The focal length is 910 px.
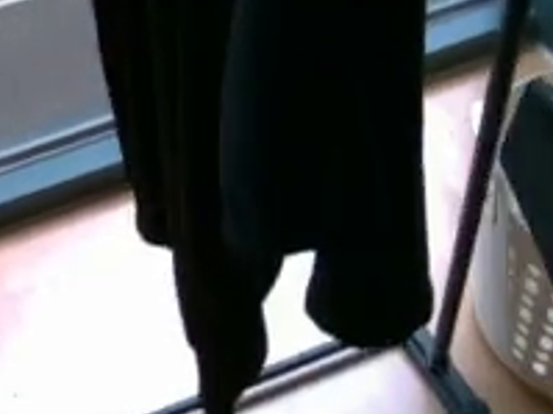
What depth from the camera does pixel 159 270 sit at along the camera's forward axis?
1512mm

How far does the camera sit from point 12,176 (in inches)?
61.97

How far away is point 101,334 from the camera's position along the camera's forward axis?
1.431 metres

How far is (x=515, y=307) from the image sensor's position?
123.9cm

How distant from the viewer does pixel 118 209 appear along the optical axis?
160.6 centimetres

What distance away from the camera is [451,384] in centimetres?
135.3

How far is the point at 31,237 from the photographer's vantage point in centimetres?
156.6

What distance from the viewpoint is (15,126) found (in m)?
1.565

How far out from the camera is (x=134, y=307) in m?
1.465

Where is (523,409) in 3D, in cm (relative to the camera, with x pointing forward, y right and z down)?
(134.8, 33.5, 28.2)
